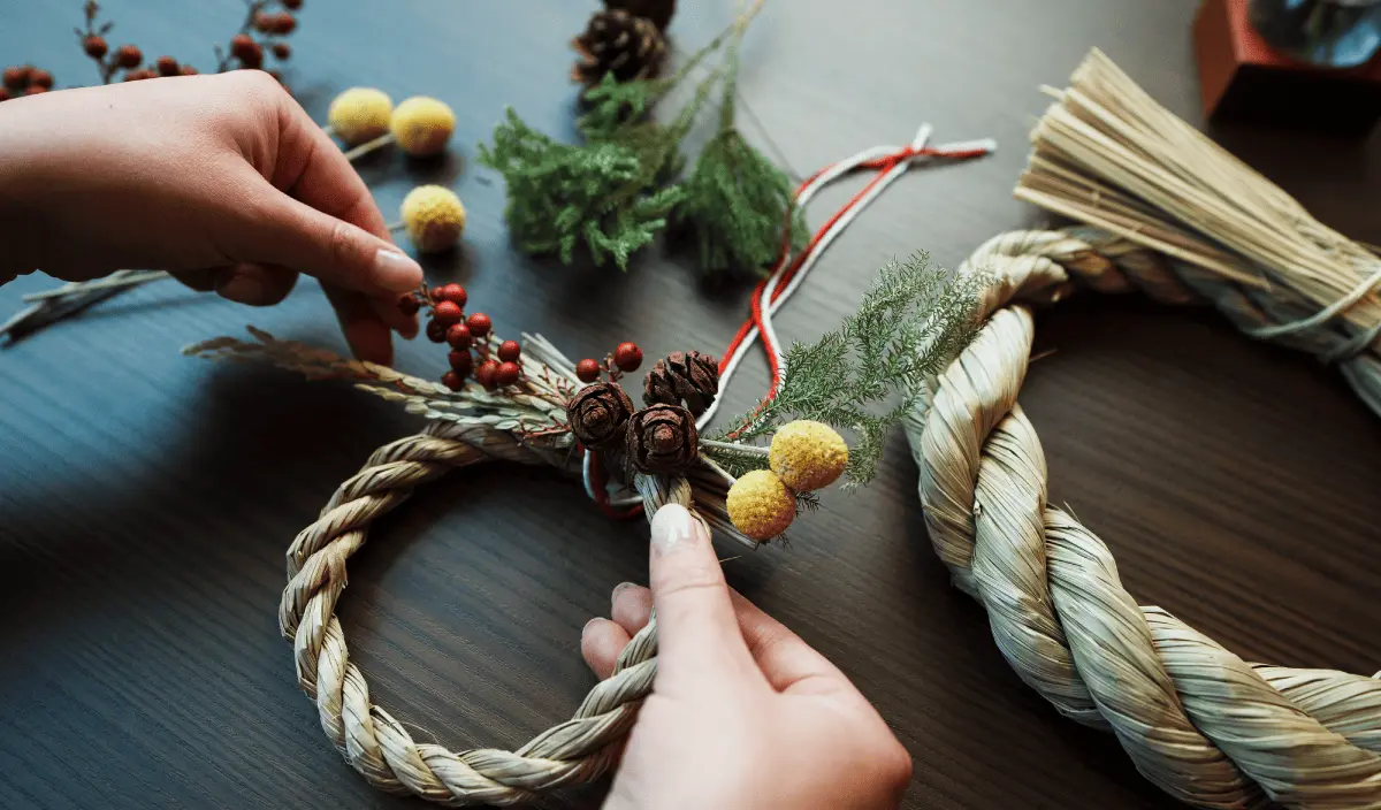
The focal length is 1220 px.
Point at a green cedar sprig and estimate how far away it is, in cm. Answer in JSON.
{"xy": [870, 365], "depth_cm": 41.9}
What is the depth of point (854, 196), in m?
0.547
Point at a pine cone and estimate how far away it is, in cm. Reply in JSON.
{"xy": [617, 48], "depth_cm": 56.1}
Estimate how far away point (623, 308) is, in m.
0.509
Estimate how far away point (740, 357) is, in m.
0.496
